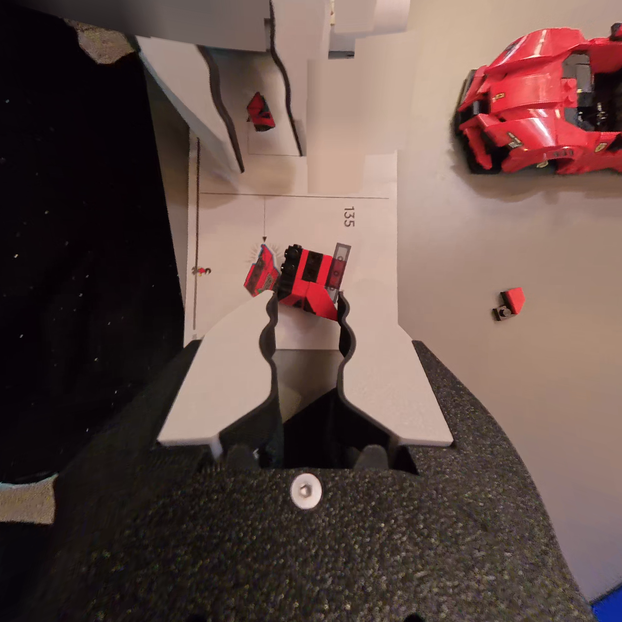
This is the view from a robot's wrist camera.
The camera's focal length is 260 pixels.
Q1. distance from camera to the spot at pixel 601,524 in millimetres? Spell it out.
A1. One hundred fifty-four millimetres.

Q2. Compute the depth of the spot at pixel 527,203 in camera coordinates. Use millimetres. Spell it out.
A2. One hundred sixty-three millimetres.

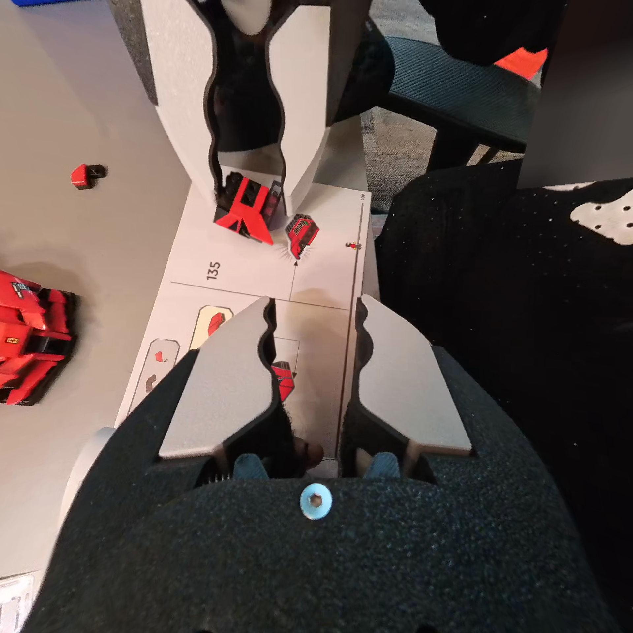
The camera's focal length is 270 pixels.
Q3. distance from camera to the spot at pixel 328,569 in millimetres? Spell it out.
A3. Forty-two millimetres.

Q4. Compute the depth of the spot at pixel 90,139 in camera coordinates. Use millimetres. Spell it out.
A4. One hundred eighty-eight millimetres.

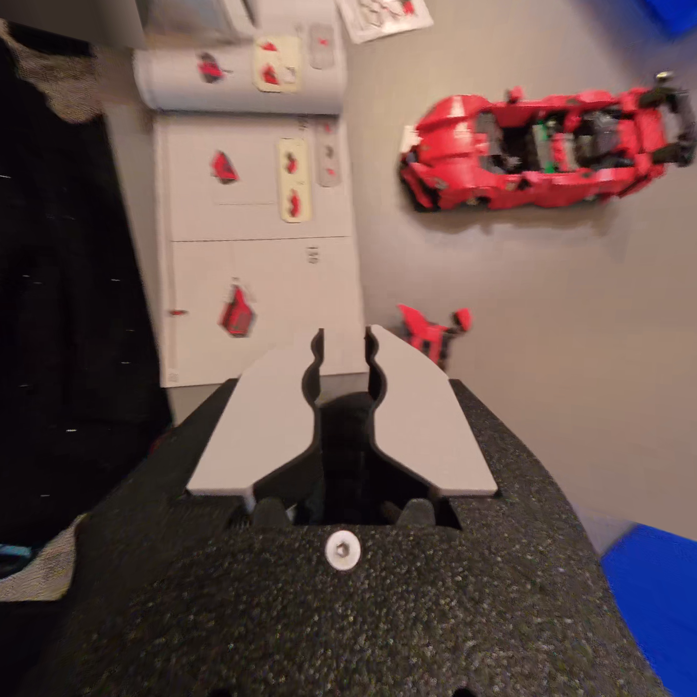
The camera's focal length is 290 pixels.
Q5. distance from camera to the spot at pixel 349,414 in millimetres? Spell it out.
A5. One hundred seventy-two millimetres.

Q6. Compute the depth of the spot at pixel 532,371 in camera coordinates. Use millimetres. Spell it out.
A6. Two hundred one millimetres.

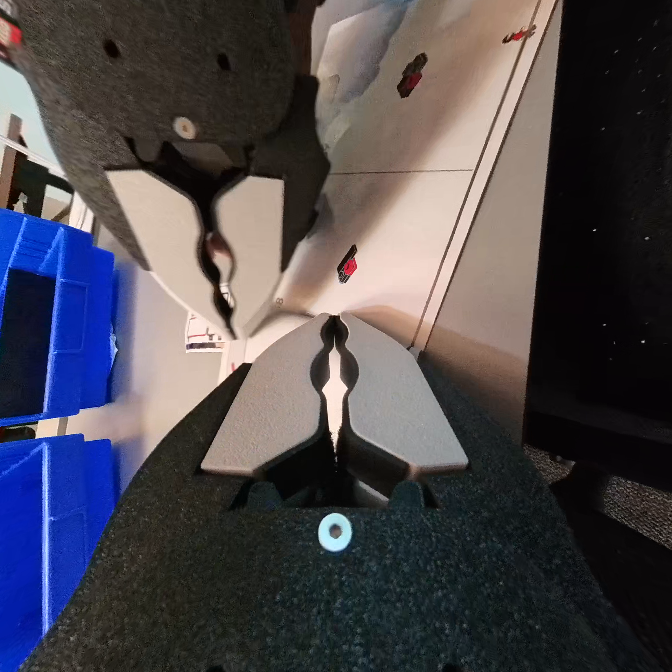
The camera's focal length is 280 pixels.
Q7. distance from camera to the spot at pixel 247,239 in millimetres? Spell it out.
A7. One hundred twenty-three millimetres.

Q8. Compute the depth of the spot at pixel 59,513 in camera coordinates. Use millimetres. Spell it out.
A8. Two hundred twenty-nine millimetres.

